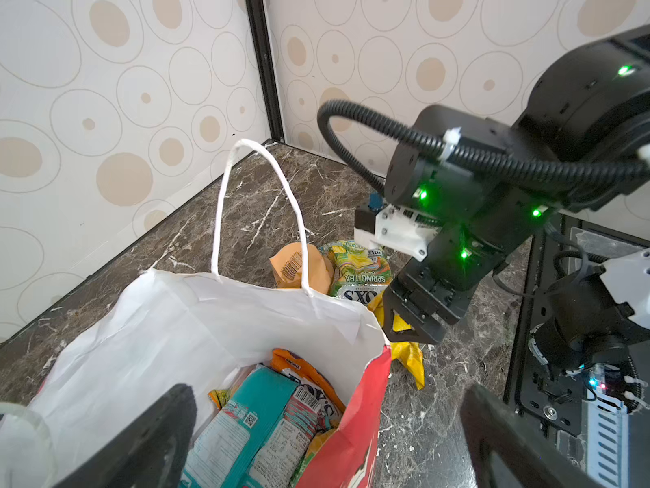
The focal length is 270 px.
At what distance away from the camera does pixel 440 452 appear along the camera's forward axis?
0.34m

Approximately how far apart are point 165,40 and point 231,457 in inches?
26.31

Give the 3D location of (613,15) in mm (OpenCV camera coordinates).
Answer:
(409, -303, 380)

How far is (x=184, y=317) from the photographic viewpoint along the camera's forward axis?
0.898 feet

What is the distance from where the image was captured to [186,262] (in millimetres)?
548

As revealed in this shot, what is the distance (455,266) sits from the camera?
240mm

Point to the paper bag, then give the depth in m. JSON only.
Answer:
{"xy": [178, 330], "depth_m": 0.276}

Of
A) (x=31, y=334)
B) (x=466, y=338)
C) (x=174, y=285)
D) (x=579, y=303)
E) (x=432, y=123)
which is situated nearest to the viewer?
(x=432, y=123)

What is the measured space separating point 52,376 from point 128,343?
50mm

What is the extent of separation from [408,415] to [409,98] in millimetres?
573

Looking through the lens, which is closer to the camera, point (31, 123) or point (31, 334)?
point (31, 123)

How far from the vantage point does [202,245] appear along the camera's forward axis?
57.6 cm

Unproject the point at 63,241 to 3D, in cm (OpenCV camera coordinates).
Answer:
(-48.7, -0.5, 51.5)

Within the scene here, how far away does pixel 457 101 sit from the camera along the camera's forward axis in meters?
0.55

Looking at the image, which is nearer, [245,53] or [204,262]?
[204,262]

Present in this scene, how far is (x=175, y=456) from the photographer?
84mm

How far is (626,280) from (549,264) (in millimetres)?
239

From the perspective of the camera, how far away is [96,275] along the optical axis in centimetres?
54.0
